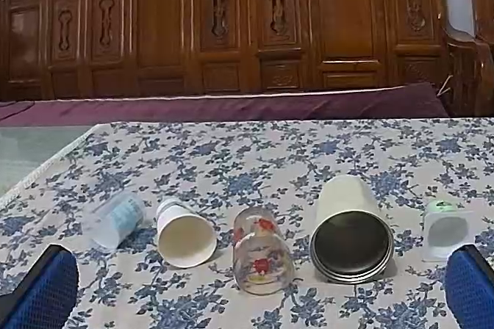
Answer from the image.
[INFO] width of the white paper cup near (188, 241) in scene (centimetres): 8.2
